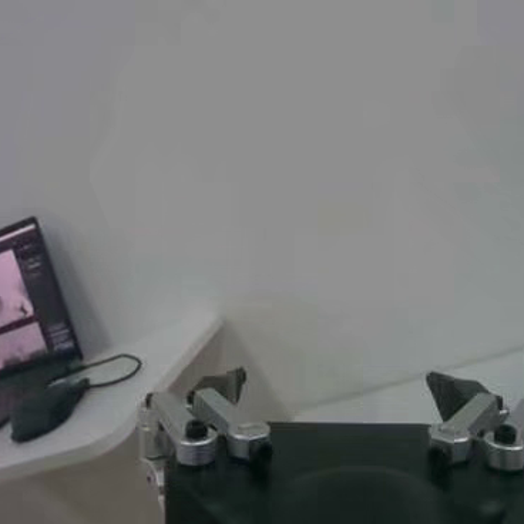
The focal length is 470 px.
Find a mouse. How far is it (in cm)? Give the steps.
Position in the image: (43, 412)
Edges: (12, 430), (89, 385)
Size in pixels = √((89 - 12)² + (430 - 385)²) = 89 px
True size ≈ 10.5 cm
Depth = focal length · true size / size in pixels = 470 · 10.5 / 89 = 55.4 cm
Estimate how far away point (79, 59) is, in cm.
72.3
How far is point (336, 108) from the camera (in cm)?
69.0
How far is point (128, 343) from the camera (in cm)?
79.9
